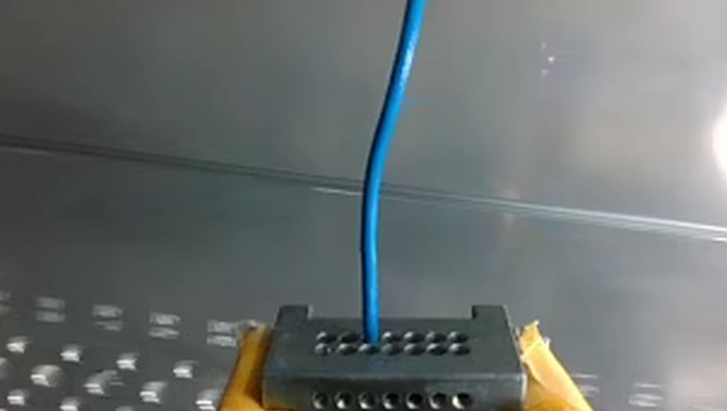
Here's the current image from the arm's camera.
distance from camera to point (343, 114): 0.222m
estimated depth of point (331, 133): 0.224m
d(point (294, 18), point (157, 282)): 0.097m
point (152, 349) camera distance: 0.246m
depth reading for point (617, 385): 0.226m
